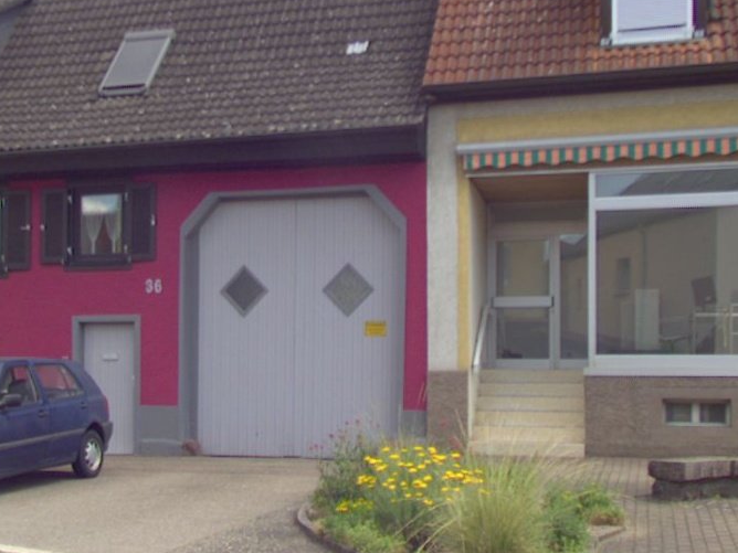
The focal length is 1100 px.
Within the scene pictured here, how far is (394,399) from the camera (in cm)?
1517

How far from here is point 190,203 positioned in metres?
15.8

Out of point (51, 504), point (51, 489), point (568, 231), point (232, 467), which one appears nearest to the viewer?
point (51, 504)

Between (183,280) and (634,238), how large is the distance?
7.46m

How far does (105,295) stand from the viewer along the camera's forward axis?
16.0 metres

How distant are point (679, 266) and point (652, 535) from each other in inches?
397

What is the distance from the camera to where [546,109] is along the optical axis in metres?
14.8

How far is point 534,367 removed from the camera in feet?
54.7

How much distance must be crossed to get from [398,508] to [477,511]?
89 cm

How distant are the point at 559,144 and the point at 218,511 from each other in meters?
6.99

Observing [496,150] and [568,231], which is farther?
[568,231]

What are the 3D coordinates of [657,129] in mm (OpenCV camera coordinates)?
(3582, -1768, 14484)

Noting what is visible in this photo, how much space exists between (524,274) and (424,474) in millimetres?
9775

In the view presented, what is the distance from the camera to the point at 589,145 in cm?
1447

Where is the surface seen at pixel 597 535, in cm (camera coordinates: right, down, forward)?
(160, 181, 799)

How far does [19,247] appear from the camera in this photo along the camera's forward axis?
16285 mm

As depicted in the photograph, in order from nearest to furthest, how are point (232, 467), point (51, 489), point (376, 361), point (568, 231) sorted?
1. point (51, 489)
2. point (232, 467)
3. point (376, 361)
4. point (568, 231)

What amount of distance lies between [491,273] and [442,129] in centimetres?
281

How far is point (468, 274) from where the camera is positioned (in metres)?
14.9

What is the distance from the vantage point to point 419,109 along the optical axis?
1488cm

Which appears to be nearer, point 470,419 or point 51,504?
point 51,504

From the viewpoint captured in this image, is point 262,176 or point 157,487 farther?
point 262,176

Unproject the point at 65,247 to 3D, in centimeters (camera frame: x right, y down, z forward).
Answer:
(-454, -42, 1613)
